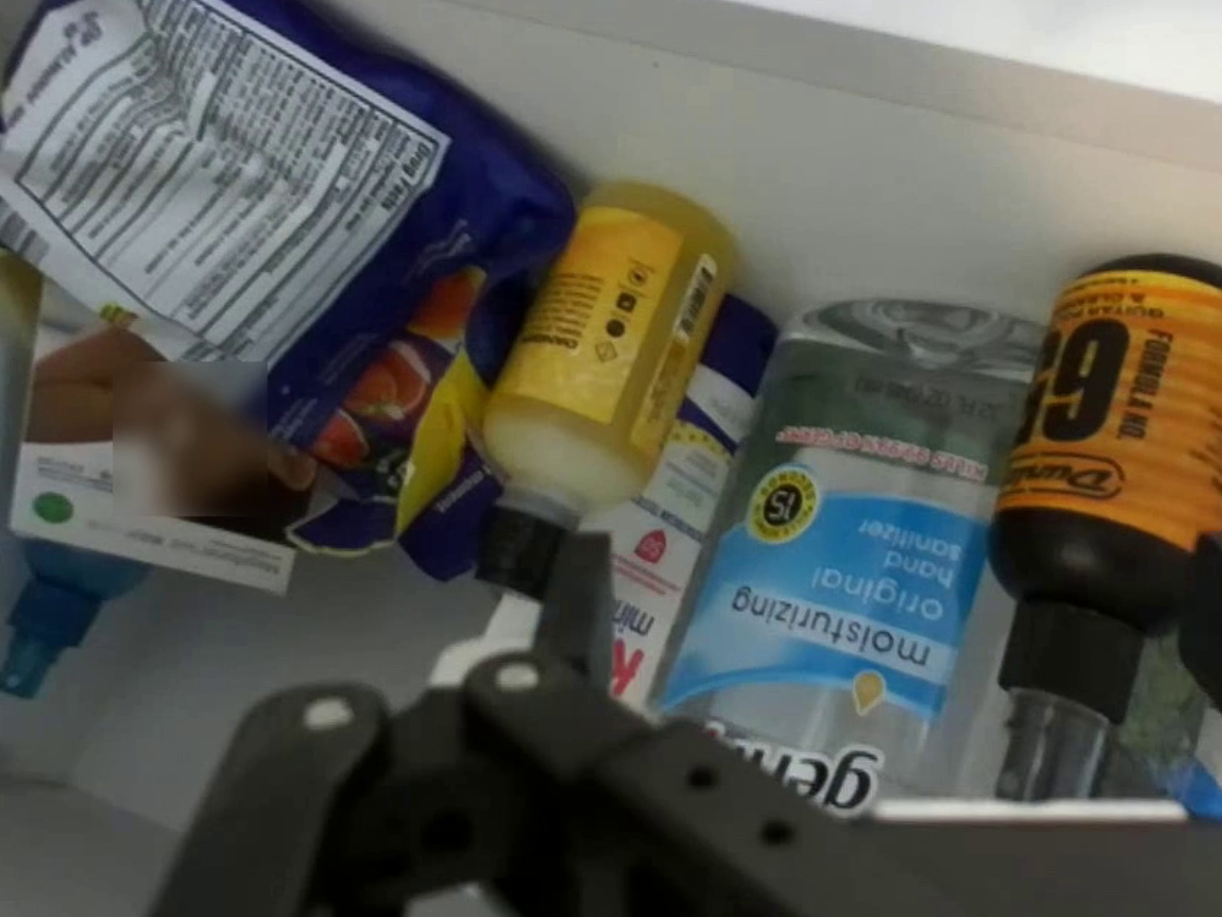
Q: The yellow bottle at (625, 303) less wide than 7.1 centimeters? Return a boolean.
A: True
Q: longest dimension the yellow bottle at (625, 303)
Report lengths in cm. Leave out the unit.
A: 11.2
